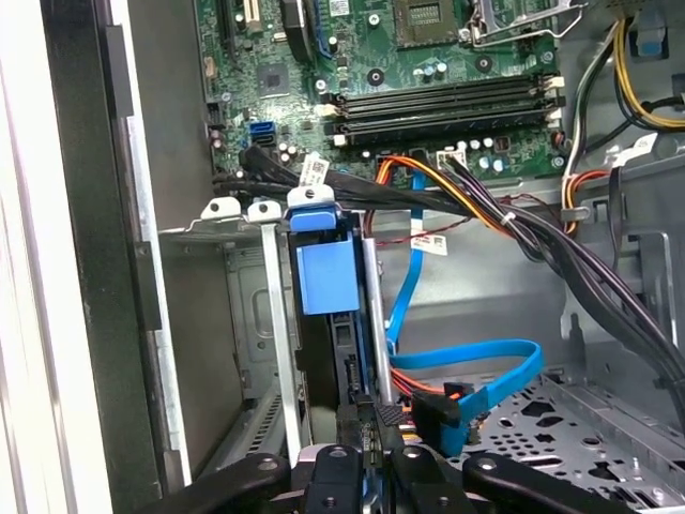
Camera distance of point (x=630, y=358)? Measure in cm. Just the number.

25.1

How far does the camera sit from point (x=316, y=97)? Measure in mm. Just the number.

296

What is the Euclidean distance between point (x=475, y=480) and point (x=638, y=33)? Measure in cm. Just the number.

33.8

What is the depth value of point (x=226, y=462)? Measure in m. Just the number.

0.210

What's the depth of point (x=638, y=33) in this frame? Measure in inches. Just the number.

11.7

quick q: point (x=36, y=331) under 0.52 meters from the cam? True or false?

True.

